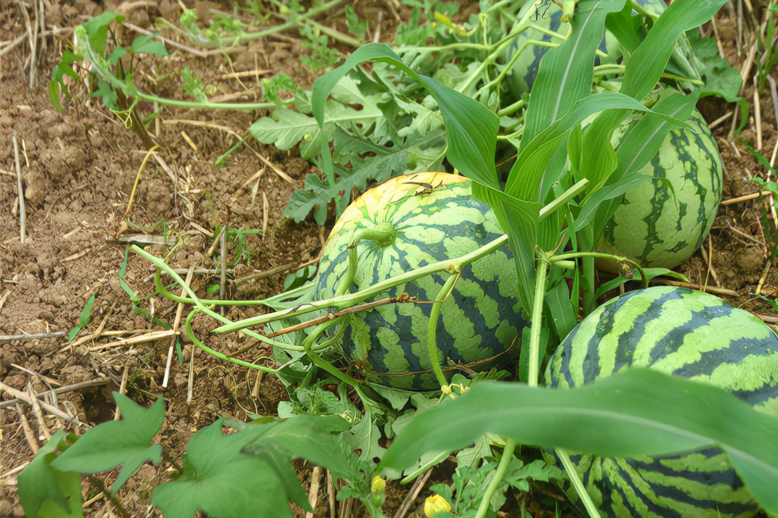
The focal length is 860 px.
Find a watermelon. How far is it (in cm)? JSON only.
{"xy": [407, 248], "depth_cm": 85.7}
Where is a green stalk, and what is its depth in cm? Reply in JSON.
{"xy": [401, 277], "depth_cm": 79.9}
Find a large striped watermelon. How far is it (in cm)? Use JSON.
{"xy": [687, 355], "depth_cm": 74.6}
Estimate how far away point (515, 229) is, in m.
0.806
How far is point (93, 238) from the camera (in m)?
1.097
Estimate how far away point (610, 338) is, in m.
0.786
